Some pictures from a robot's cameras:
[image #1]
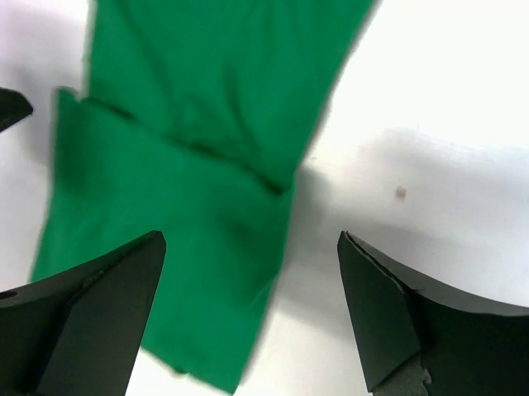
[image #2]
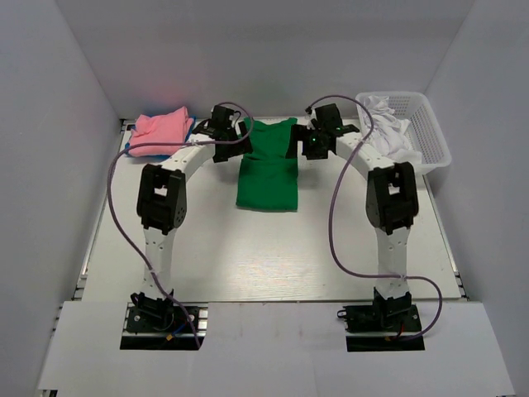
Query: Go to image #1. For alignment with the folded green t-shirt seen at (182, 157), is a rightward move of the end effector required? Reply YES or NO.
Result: NO
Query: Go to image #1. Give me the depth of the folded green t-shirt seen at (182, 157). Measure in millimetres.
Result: 230
